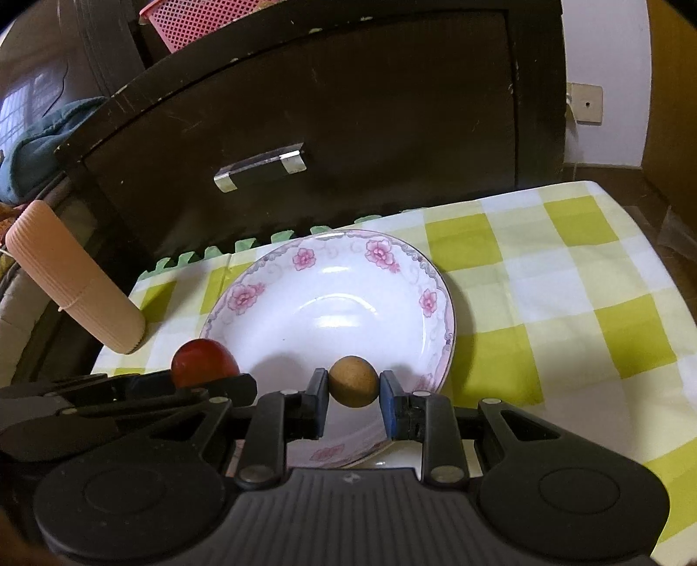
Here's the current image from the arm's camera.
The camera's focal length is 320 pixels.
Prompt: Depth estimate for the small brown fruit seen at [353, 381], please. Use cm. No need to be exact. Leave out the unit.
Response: 13

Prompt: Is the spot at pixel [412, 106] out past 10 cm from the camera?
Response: yep

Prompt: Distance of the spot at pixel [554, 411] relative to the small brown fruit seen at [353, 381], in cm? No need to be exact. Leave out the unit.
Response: 12

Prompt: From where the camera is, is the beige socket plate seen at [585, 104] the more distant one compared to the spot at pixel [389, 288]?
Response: yep

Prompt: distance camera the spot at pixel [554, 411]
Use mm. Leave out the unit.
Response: 154

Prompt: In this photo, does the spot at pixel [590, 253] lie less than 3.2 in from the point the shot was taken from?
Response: nope

